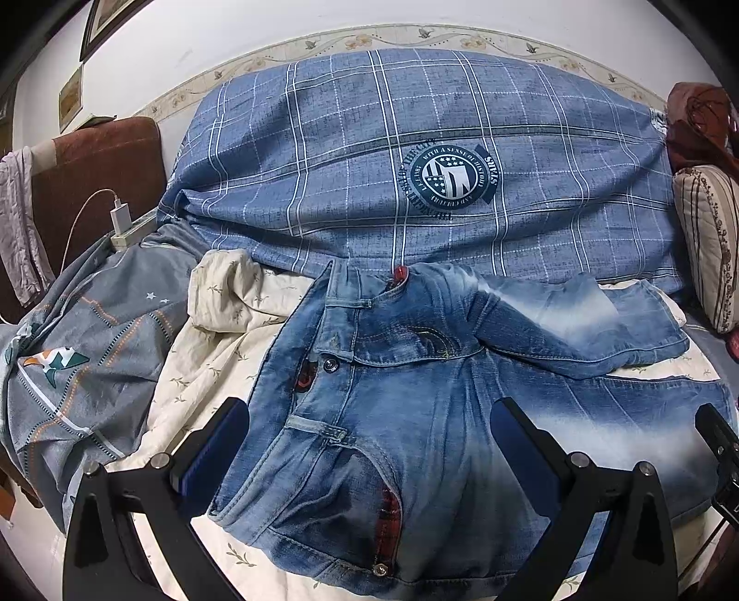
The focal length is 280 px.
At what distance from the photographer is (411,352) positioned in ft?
0.857

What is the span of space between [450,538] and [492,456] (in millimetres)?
73

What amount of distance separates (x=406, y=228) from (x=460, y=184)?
0.355 ft

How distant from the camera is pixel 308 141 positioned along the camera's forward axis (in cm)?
40.8

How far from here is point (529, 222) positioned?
1.169 feet

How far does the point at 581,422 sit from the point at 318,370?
0.871ft

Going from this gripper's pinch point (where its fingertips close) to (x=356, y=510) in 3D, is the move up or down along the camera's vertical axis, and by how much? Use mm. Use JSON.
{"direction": "down", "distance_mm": 91}

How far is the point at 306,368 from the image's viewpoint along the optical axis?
0.948 feet

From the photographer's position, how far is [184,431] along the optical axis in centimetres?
23.5

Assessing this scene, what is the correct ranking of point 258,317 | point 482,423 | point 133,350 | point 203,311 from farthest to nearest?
point 258,317, point 203,311, point 133,350, point 482,423

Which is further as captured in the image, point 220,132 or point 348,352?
point 220,132

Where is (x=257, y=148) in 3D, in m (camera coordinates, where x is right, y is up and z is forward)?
(-0.193, 0.294, 0.400)

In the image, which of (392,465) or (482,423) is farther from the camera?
(482,423)

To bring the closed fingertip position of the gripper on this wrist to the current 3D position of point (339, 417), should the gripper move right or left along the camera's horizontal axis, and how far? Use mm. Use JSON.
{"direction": "left", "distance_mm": 23}

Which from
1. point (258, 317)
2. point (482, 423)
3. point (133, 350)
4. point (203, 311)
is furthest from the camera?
point (258, 317)

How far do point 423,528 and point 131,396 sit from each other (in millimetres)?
320

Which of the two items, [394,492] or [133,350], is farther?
[133,350]

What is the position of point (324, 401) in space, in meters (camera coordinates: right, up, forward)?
(-0.039, -0.074, 0.241)

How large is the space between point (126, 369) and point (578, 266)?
0.647 metres

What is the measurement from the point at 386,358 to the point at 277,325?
0.174m

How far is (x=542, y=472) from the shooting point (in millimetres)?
65

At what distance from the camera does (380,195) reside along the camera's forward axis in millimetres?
380

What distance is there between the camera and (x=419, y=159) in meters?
0.390

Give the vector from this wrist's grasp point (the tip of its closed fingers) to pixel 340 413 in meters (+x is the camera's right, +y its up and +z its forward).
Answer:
(-0.023, -0.044, 0.093)

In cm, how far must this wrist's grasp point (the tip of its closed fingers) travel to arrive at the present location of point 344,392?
12.5

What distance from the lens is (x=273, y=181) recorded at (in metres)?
0.432

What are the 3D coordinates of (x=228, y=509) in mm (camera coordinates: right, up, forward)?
(-98, -134, 148)
